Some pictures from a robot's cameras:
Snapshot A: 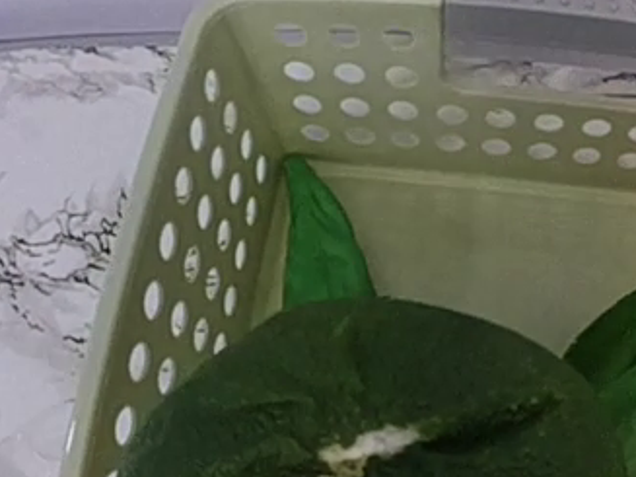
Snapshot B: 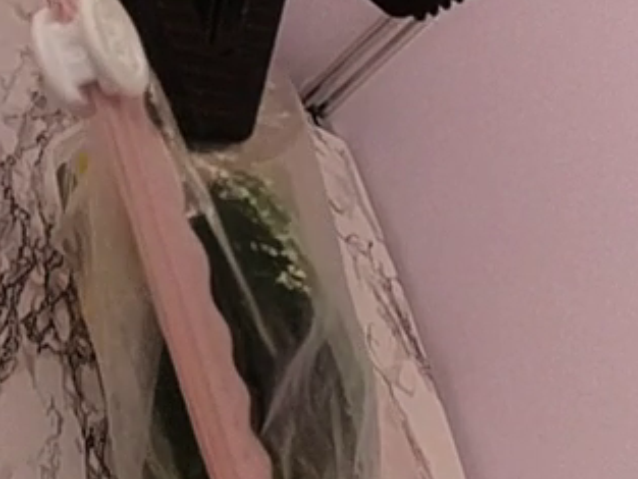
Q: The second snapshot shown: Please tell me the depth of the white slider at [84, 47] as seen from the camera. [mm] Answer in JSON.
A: {"result_mm": 88}
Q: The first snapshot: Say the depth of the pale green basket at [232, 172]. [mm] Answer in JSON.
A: {"result_mm": 190}
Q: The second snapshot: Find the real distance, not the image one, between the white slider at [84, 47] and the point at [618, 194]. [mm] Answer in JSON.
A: {"result_mm": 550}
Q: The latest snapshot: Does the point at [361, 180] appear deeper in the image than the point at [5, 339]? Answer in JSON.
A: {"result": true}
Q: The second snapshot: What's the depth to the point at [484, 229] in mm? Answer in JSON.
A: {"result_mm": 640}
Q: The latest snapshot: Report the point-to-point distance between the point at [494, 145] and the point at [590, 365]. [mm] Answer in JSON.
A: {"result_mm": 229}
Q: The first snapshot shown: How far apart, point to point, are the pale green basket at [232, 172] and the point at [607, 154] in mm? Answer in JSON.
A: {"result_mm": 115}
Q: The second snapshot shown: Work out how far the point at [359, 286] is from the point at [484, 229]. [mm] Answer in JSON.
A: {"result_mm": 131}
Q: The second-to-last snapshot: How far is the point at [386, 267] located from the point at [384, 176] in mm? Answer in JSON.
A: {"result_mm": 33}
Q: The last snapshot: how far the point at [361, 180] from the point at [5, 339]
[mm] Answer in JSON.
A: {"result_mm": 479}
